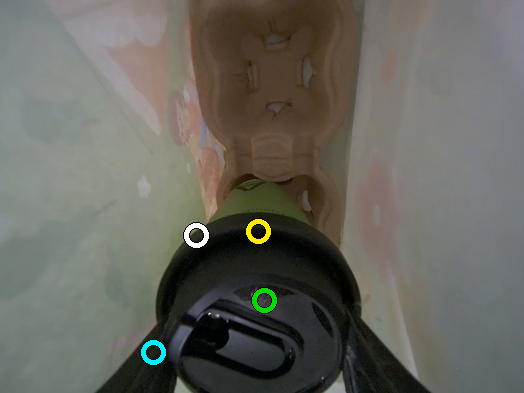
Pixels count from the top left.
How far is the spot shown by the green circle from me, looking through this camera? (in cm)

Around 7.1 cm.

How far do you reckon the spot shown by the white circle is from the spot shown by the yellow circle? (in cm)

Around 2.3 cm.

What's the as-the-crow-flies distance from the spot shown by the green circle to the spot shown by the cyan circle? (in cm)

Around 3.6 cm.

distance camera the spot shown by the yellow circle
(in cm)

Around 7.9 cm.

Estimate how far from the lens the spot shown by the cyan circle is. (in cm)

Around 6.7 cm.

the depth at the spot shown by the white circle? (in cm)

Around 8.1 cm.

